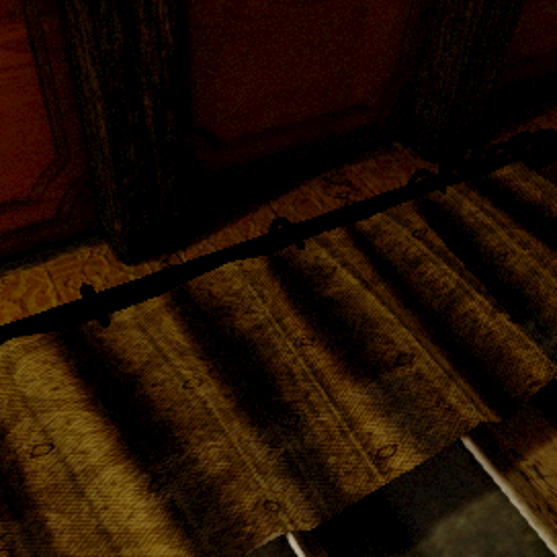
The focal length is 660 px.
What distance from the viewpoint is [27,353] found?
1.01 meters

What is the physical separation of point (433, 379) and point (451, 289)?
20cm

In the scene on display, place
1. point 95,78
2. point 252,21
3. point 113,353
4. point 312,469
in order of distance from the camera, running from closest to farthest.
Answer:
point 312,469, point 113,353, point 95,78, point 252,21

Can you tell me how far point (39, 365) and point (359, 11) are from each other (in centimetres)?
101

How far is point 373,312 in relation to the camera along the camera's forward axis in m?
1.12

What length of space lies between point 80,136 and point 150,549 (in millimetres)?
825

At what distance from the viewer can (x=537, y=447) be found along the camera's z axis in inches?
47.0

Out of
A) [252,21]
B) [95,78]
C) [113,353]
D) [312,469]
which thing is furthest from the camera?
[252,21]

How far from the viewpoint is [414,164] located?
5.82 ft

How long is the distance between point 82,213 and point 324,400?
0.74 m

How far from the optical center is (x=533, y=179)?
1415mm

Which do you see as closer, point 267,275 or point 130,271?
point 267,275

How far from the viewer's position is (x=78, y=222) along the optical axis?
146cm

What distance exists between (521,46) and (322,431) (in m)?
1.37

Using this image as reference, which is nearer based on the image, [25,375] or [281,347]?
[25,375]

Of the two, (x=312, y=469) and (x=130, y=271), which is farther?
(x=130, y=271)

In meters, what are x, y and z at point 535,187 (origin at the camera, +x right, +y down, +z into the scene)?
(0.55, -0.19, 1.40)

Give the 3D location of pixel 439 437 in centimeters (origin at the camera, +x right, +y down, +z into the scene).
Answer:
(25, 25, 97)

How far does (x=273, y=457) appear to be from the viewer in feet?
3.13

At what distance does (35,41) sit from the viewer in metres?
1.17

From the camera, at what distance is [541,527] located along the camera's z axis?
1.14 metres

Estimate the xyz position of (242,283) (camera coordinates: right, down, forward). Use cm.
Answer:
(-6, 1, 115)

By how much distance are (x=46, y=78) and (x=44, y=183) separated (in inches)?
8.7
